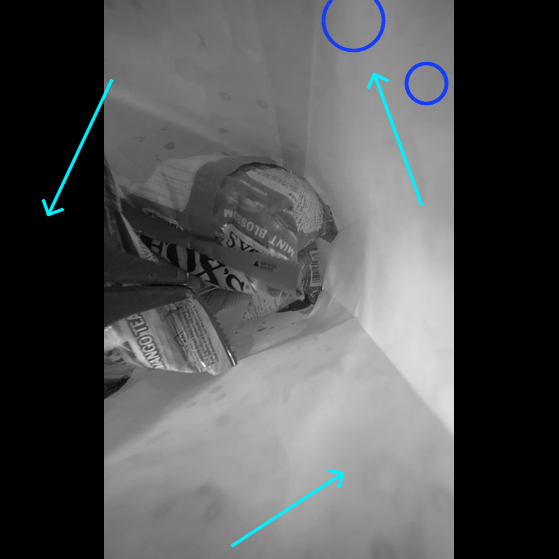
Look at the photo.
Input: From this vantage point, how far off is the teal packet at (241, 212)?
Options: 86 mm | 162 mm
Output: 86 mm
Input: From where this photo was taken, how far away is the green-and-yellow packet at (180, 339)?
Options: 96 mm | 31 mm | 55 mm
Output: 96 mm
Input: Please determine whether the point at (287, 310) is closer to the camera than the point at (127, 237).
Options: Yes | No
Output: No
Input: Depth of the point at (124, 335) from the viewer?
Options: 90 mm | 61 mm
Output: 90 mm
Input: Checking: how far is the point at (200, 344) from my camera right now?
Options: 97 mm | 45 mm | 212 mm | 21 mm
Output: 97 mm
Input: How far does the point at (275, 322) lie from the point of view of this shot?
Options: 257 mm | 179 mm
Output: 179 mm
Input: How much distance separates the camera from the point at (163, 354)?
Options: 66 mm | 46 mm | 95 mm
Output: 95 mm
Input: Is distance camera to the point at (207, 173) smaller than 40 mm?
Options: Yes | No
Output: No
